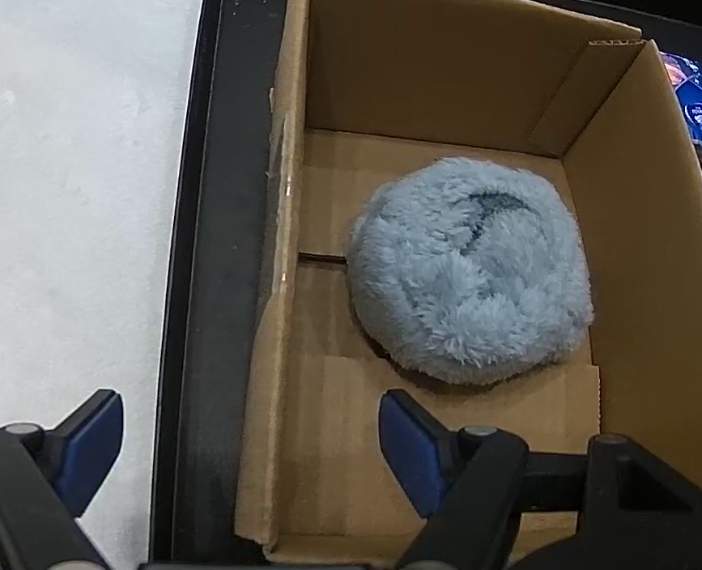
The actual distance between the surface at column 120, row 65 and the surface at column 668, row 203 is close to 10.7 inches.
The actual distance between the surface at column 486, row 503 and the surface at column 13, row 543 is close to 2.5 inches.
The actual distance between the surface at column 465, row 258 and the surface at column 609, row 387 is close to 3.7 inches.
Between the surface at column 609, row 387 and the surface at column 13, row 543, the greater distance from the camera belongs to the surface at column 609, row 387.
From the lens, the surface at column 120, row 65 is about 11.4 inches away.
